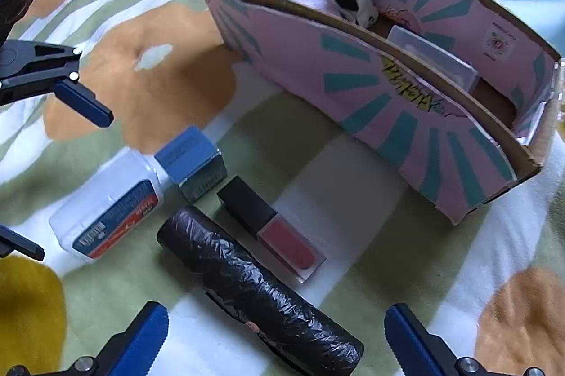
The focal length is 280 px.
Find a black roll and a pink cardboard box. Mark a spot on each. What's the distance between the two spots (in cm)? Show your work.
Black roll: pixel (261, 295), depth ≈ 14.3 cm
Pink cardboard box: pixel (387, 111), depth ≈ 14.8 cm
Offset across the image ≈ 13.2 cm
Depth offset = 14.8 - 14.3 = 0.5 cm
Distance = √(offset across the image² + depth offset²) = √(13.2² + 0.5²) = 13.2 cm
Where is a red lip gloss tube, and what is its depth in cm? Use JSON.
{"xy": [274, 228], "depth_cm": 16.3}
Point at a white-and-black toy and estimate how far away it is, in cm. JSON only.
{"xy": [353, 3], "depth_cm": 19.4}
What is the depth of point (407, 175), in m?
0.174
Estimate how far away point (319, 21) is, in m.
0.127
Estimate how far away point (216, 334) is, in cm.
15.0
